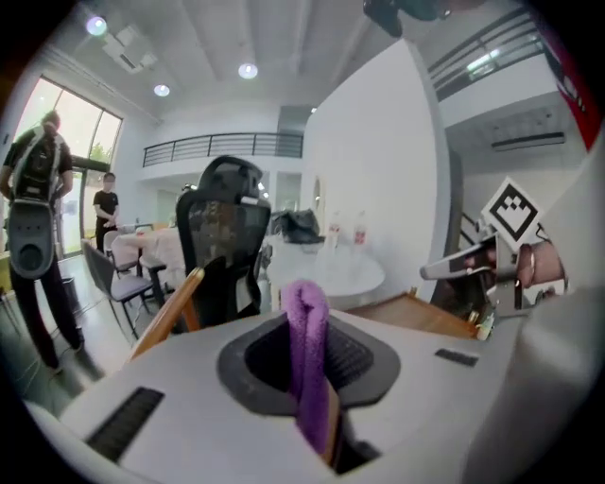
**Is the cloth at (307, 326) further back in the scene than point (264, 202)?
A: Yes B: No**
B

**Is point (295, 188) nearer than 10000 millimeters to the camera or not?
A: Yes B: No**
A

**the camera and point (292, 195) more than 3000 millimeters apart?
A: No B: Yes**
B

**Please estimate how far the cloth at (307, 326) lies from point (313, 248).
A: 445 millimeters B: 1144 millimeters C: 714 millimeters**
C

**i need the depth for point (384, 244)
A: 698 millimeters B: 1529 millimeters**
A

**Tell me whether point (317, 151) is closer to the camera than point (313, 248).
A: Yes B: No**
B

